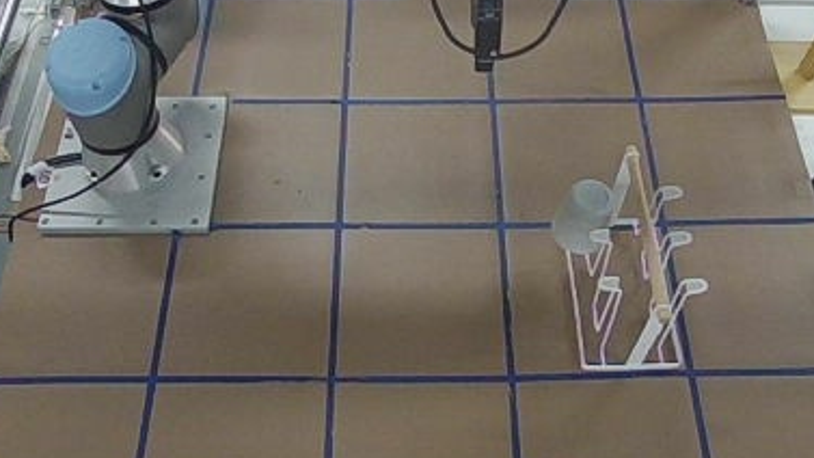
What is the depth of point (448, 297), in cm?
112.2
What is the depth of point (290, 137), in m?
1.261
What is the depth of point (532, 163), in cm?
122.7
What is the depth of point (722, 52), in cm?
134.4
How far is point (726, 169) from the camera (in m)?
1.224
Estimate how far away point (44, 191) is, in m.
1.205
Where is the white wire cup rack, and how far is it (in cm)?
(627, 299), 111.3 cm
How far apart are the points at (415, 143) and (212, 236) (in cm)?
34.4
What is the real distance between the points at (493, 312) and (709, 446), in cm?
32.6
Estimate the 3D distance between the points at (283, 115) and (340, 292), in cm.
33.9
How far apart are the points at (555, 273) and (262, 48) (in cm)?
63.1
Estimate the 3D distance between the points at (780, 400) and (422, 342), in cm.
47.5
